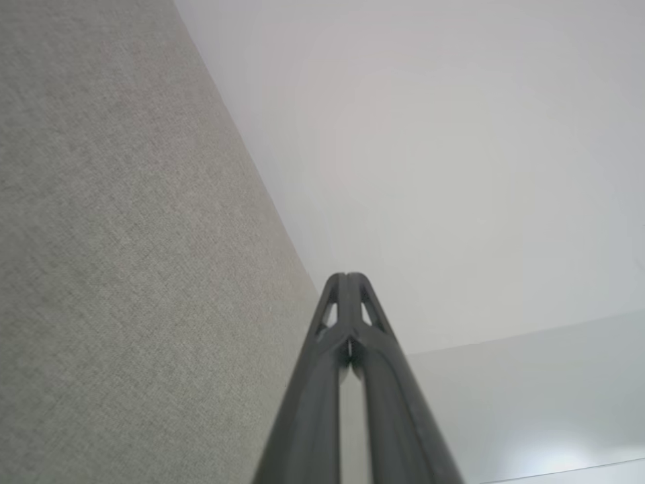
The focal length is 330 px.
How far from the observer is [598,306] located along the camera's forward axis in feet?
2.097

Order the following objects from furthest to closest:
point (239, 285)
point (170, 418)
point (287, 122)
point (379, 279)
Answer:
point (379, 279) > point (287, 122) > point (239, 285) > point (170, 418)

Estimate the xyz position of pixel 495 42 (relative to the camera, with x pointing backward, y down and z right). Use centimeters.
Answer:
(-41.3, -27.0, 23.3)

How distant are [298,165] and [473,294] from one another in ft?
1.480

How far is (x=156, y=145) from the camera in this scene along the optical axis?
0.241 meters

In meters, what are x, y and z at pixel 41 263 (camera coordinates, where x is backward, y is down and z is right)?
(-0.153, 0.010, -0.125)

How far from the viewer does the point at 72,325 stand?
16.0cm

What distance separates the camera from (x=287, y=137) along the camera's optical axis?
56.5cm

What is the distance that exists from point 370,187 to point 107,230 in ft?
1.489

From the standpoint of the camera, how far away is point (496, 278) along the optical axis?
650mm

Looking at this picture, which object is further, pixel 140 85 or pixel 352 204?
pixel 352 204

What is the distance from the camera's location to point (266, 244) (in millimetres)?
360

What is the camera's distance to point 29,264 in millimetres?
148

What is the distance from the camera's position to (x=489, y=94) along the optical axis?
453 mm

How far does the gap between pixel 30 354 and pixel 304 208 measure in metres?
0.525

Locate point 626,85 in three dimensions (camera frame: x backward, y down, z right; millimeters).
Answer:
(-397, -215, 416)

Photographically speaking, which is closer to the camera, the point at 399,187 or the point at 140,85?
the point at 140,85

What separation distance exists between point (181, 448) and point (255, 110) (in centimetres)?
48.8

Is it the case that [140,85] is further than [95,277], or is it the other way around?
[140,85]

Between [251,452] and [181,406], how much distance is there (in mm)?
80

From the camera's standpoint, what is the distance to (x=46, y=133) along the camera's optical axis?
0.167m

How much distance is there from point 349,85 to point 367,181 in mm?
161

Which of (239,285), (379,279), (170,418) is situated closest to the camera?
(170,418)
